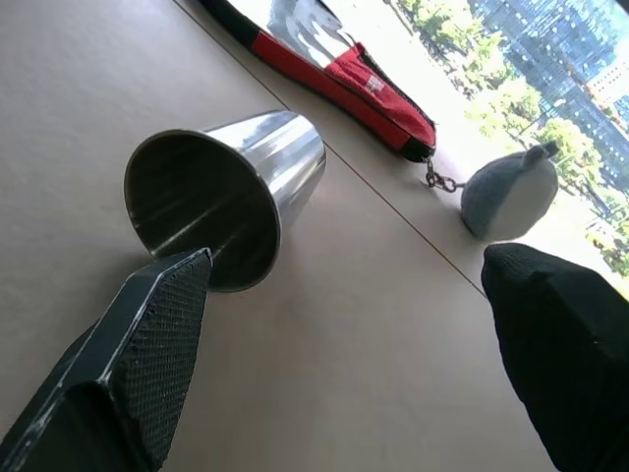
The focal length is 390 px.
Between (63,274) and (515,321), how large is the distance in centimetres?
12.2

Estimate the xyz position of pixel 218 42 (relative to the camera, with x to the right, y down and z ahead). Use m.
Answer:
(-0.064, -0.143, 0.282)

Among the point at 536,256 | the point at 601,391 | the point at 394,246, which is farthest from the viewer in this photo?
the point at 394,246

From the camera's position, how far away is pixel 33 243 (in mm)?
119

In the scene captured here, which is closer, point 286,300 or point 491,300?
point 491,300

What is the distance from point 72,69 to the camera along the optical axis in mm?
170

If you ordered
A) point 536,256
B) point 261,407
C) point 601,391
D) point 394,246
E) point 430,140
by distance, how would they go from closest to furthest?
1. point 601,391
2. point 536,256
3. point 261,407
4. point 394,246
5. point 430,140

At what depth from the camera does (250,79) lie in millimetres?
273

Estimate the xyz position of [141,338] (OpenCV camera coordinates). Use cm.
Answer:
(-2.6, 1.5, 6.3)

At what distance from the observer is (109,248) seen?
0.430 feet

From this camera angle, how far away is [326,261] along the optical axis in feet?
0.65

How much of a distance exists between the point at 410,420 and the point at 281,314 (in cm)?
7.1

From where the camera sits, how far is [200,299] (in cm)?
9.3

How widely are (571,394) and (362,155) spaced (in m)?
0.27

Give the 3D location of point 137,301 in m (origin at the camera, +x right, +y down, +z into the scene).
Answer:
(-0.029, 0.010, 0.067)

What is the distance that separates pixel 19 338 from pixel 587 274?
13.1 centimetres

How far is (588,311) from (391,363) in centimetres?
12.5

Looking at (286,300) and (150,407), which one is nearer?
(150,407)

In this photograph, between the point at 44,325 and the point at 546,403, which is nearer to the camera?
the point at 546,403

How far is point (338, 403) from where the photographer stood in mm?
149

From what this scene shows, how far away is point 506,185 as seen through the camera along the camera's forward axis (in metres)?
0.32

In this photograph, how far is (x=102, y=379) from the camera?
5.4 cm

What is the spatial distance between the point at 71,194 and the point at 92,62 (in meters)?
0.08
